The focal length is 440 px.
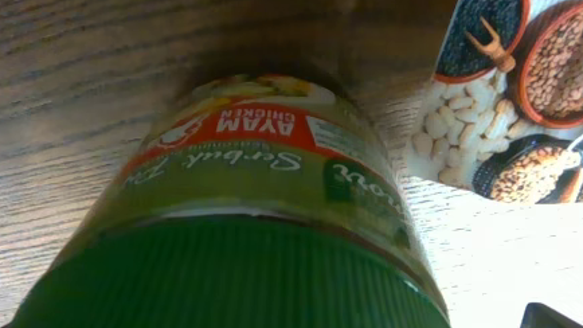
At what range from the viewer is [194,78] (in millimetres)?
109

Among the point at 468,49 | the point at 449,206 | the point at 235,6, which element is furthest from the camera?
the point at 449,206

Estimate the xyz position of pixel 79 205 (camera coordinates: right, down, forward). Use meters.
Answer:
(-0.062, 0.012, 0.128)

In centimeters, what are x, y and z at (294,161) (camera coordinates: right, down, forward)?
(0.1, 0.0, 6.4)

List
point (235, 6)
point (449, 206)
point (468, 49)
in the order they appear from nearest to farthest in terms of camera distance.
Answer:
point (468, 49) → point (235, 6) → point (449, 206)

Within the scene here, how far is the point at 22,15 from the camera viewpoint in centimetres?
10.3

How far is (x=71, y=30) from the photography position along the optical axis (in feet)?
0.341

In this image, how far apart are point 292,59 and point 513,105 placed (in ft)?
0.166

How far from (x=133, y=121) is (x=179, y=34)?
0.089ft

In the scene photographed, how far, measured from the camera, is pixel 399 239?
0.061m

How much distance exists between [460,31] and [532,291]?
10.2 cm

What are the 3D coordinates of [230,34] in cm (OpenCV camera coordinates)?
(-1.4, -3.1, 10.4)

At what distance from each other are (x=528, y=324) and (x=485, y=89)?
0.047m

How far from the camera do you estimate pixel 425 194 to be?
123 mm

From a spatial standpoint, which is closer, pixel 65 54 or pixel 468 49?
pixel 468 49

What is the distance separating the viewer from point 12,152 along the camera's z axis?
0.395ft

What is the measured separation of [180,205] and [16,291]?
125mm

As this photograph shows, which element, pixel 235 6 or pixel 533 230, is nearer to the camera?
pixel 235 6

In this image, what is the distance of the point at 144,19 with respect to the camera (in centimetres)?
10.3

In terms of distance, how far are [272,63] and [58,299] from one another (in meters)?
0.074

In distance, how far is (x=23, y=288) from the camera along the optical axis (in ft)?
0.475

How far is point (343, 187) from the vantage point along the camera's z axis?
6.3cm

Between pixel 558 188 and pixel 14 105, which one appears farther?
pixel 14 105
